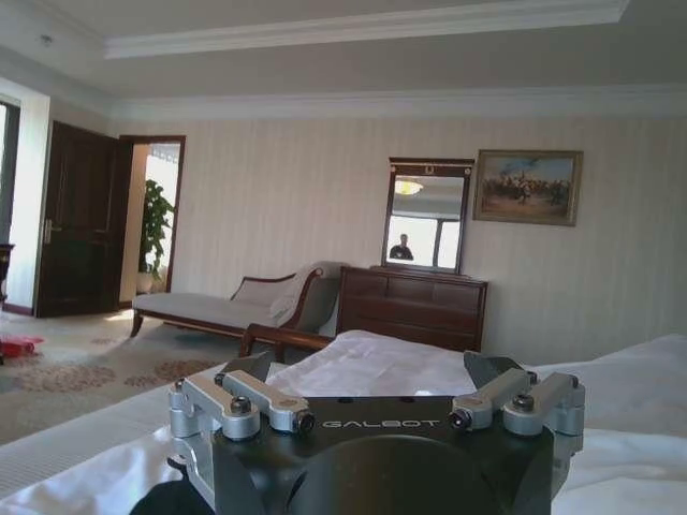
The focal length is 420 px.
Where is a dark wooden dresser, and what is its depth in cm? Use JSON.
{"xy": [430, 308], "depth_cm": 324.2}
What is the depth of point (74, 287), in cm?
440.7
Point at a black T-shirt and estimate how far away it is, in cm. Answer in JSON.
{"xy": [399, 252], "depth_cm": 376.4}
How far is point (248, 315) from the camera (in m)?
3.516
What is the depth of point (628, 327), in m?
3.210
